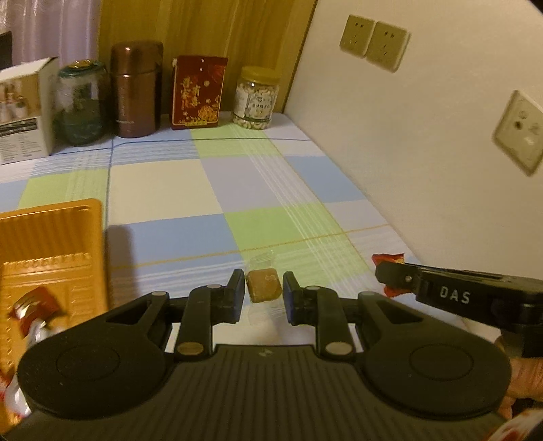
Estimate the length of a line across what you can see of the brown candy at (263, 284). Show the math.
Actual size ≈ 1.9 cm
Endpoints: (260, 269), (267, 301)
Apparent size = √((267 − 260)² + (301 − 269)²) = 33 px
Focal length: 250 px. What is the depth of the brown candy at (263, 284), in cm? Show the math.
Distance = focal length × actual size ÷ apparent size = 250 × 1.9 ÷ 33 = 14.4 cm
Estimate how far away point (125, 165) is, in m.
0.40
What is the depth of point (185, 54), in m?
0.47
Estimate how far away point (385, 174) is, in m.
0.44
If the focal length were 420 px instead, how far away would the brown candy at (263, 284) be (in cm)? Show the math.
Distance = focal length × actual size ÷ apparent size = 420 × 1.9 ÷ 33 = 24.2 cm
